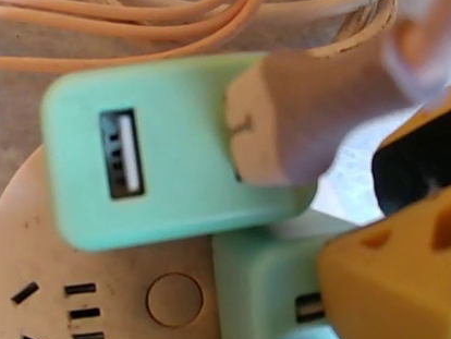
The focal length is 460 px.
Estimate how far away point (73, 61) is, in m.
0.129
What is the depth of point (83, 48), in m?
0.131
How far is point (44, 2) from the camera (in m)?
0.125
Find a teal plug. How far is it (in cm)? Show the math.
Pixel: (136, 138)
Edge pixels: (165, 62), (190, 237)
Apparent span = sqrt((190 - 165)^2 + (237 - 62)^2) = 177 px
Real span: about 2.5 cm
Distance from the camera = focal length * real span / apparent span = 460 * 2.5 / 177 = 6.5 cm
